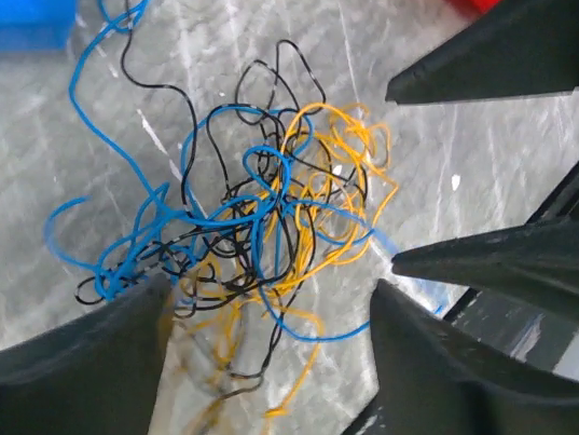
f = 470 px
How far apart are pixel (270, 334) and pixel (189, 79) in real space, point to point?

Roughly 14.1 centimeters.

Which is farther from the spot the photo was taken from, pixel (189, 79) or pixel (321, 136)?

pixel (321, 136)

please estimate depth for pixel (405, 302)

That's 11.6 centimeters.

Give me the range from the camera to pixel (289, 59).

26.5 centimeters or so.

